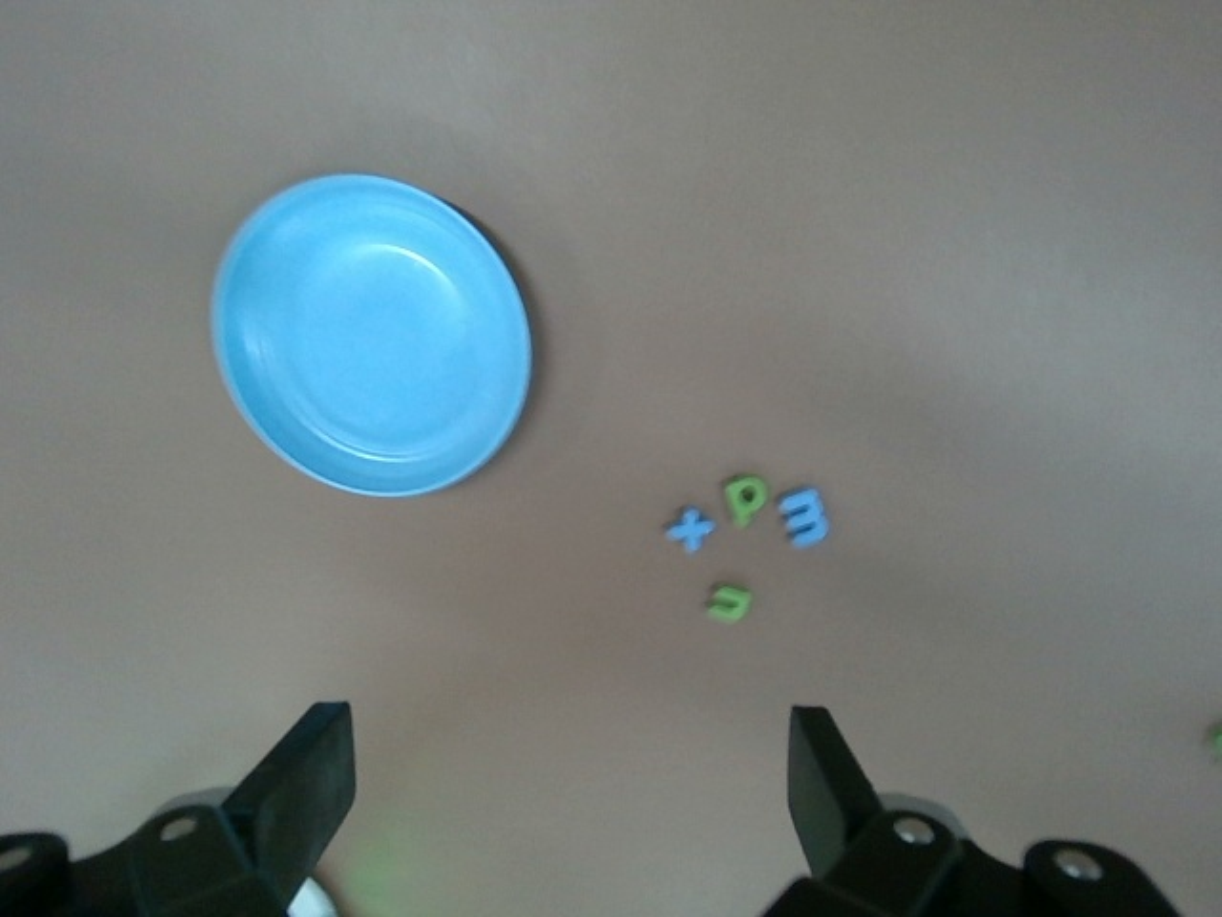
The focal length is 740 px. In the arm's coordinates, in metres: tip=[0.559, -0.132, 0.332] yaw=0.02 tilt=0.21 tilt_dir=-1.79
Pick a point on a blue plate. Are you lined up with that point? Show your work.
Blue plate: pixel (371, 335)
Spot straight below the gripper: (627, 411)
Gap right in the picture ≈ -0.164 m
Gap up in the picture ≈ 0.053 m
Picture right, in the arm's axes = (cos(yaw), sin(yaw)) = (cos(0.02), sin(0.02)) = (1.000, 0.020)
Picture up, in the arm's axes = (-sin(yaw), cos(yaw)) = (-0.020, 1.000)
Move = gap right · picture right + gap up · picture up = -0.164 · (1.000, 0.020) + 0.053 · (-0.020, 1.000) = (-0.165, 0.050) m
New position = tip + move = (0.559, -0.132) + (-0.165, 0.050) = (0.394, -0.082) m
Length of the move = √((-0.165)² + 0.050²) = 0.172 m
Lined up (within 0.02 m)? 0.172 ≥ 0.02, so no
